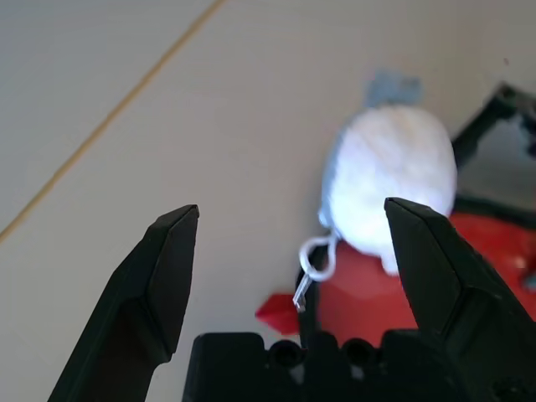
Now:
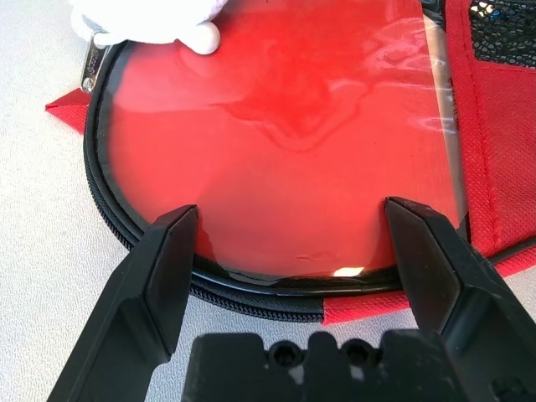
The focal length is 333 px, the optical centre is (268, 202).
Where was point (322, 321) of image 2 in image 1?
out of view
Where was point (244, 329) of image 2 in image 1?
out of view
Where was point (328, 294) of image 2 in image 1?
out of view
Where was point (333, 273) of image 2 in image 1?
out of view
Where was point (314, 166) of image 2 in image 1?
hidden
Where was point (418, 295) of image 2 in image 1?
on the gripper
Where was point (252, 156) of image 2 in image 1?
hidden
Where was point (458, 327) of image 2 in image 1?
on the gripper
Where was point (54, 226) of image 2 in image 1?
out of view
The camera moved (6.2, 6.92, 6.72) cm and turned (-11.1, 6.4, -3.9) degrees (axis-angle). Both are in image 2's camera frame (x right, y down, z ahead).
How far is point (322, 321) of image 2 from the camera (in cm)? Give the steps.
In image 1: out of view, so can't triangulate
Estimated depth ≈ 11.1 cm
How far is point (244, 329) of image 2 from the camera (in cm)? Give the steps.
In image 1: out of view, so can't triangulate
Estimated depth ≈ 12.0 cm
